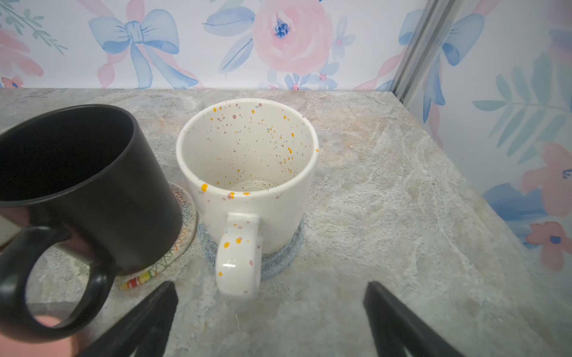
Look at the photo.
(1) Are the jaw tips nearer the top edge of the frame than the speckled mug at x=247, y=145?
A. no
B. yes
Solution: A.
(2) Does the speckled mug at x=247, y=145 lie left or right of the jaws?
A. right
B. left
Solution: B.
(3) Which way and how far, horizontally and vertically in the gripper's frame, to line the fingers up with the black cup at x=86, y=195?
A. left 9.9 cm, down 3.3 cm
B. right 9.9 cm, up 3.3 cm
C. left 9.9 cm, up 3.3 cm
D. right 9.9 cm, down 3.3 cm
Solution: C.
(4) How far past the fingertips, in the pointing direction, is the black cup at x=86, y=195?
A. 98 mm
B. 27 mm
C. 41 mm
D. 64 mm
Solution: B.
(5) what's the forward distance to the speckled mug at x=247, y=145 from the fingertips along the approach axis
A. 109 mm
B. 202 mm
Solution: A.
